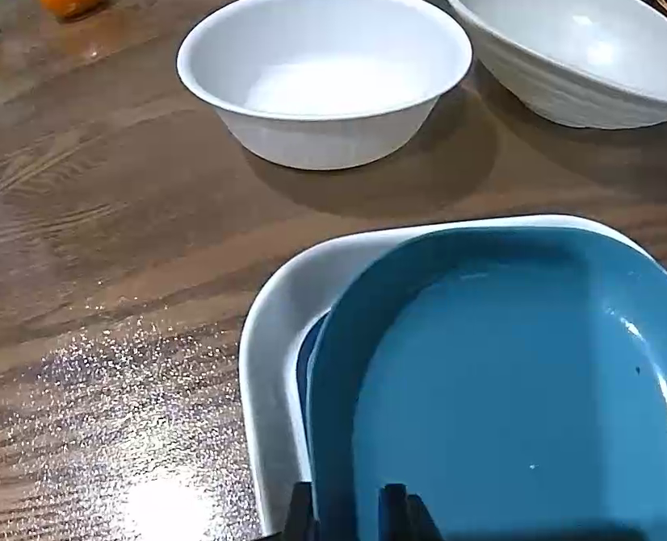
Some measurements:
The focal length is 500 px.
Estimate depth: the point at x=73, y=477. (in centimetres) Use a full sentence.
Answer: The camera is separated from the point at x=73, y=477 by 13.8 cm.
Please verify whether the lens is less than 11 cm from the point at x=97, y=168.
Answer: No.
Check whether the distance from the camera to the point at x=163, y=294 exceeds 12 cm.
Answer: Yes.
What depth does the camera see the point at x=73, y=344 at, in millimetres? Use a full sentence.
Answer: Measured from the camera, the point at x=73, y=344 is 167 mm away.
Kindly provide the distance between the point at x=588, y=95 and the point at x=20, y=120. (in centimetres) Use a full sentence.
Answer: The 3D distance between the point at x=588, y=95 and the point at x=20, y=120 comes to 30.3 cm.
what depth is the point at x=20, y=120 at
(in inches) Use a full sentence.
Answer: Measured from the camera, the point at x=20, y=120 is 10.0 in away.
